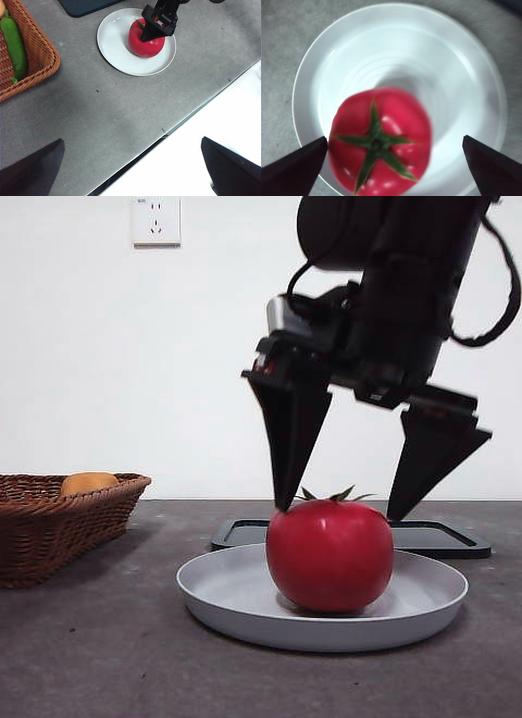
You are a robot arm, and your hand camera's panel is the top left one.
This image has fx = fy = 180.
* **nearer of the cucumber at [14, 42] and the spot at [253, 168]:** The spot at [253, 168].
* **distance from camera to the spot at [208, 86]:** 44 cm.
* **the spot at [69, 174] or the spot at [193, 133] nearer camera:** The spot at [69, 174].
